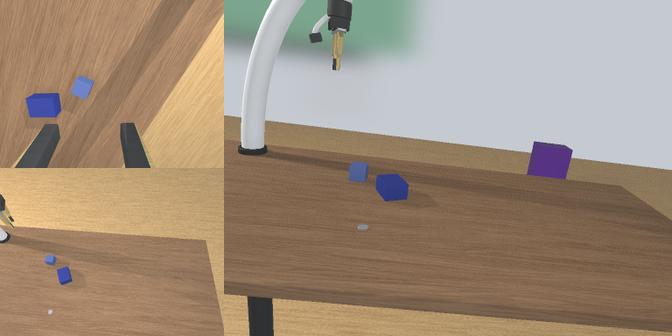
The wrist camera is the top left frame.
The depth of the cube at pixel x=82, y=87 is 36 centimetres.
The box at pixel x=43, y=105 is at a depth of 38 centimetres.
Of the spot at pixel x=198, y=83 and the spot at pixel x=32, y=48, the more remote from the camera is the spot at pixel x=198, y=83.
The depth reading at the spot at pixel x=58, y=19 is 36 centimetres.
